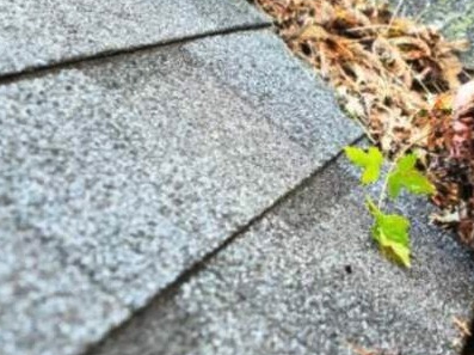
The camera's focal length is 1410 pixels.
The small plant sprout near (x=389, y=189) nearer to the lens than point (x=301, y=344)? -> No
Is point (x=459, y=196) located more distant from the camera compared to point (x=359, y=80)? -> No
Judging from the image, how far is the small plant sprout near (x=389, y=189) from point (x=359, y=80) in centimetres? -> My estimate is 22 centimeters.
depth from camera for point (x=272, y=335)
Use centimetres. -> Roughly 79 centimeters.
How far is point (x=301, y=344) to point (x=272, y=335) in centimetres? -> Straight line: 2 centimeters.
